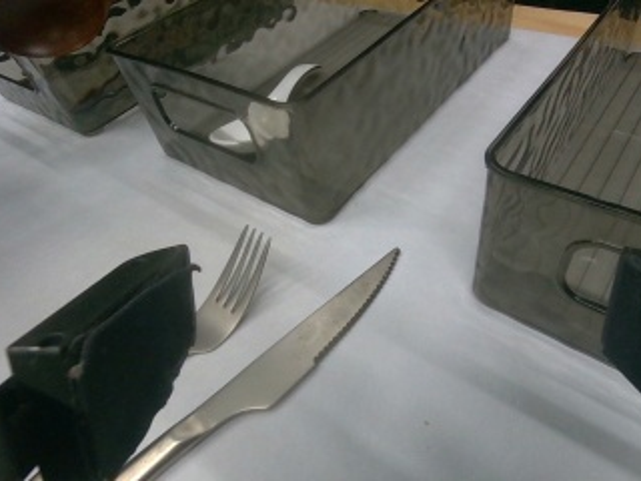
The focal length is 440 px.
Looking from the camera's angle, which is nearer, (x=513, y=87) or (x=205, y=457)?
(x=205, y=457)

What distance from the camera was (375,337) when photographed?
0.189 m

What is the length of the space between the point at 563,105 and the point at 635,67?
15.1 cm

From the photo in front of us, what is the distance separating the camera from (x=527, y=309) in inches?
6.71

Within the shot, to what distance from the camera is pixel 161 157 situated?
31.3cm

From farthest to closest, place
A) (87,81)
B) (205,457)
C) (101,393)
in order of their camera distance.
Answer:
(87,81) → (205,457) → (101,393)

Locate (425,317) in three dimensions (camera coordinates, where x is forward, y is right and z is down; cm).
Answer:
(19.2, 4.7, 3.5)

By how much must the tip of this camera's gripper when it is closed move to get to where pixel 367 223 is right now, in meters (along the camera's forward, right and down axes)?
(0.125, 0.008, -0.016)

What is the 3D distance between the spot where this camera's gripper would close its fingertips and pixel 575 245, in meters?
0.067

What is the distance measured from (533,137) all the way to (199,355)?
173 mm

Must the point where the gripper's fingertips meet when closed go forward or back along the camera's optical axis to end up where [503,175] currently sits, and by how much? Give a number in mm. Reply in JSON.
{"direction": "forward", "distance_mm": 23}

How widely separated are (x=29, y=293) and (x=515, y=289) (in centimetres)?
24.7

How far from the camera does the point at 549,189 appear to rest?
4.96 inches

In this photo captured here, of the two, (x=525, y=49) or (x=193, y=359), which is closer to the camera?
(x=193, y=359)

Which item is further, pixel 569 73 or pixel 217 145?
pixel 217 145

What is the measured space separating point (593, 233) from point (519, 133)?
49 millimetres

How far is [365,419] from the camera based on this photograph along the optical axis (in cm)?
16.7

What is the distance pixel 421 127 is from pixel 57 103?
26.6cm

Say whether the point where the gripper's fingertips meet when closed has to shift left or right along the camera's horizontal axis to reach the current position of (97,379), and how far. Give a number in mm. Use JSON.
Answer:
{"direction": "left", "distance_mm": 48}

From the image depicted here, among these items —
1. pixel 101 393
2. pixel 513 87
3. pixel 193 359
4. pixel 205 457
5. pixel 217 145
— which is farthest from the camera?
pixel 513 87

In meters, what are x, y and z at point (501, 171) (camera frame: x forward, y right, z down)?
(0.135, 0.058, -0.022)

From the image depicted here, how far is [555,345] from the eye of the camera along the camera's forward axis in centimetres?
17.1

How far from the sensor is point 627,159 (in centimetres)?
23.0

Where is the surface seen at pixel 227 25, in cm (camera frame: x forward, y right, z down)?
(31.9, -6.6, -15.5)

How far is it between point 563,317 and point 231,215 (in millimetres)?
182

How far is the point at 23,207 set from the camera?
0.986ft

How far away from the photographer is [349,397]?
0.174 m
